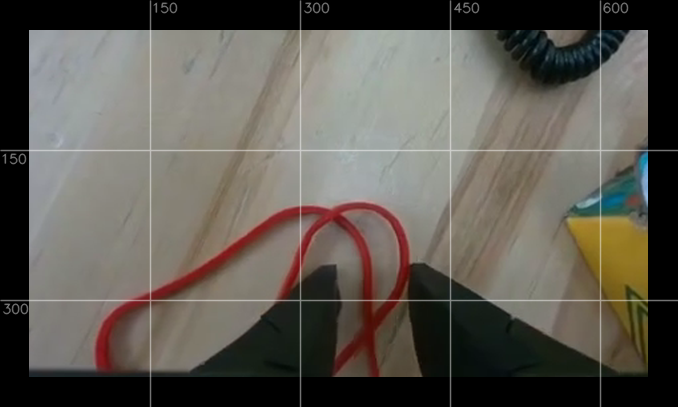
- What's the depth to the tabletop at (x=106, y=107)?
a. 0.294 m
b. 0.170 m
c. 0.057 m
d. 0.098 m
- d
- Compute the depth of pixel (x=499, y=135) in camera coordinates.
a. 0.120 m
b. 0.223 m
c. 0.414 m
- a
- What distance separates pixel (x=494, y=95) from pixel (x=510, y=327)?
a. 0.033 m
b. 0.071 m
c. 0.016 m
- b
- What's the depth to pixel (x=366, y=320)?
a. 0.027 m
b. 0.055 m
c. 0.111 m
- c
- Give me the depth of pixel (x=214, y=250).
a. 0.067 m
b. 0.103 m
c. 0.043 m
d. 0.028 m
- b
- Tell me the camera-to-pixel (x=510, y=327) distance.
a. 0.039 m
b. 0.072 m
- b
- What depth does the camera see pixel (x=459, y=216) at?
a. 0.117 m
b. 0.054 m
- a
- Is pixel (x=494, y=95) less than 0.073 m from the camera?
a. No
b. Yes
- a
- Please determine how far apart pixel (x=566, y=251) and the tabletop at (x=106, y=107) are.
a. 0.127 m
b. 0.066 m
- a
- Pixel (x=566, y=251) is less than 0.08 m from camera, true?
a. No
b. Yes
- a
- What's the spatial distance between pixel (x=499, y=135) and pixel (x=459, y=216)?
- 0.026 m
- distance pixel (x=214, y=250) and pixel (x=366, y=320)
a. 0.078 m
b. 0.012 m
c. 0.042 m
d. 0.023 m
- c
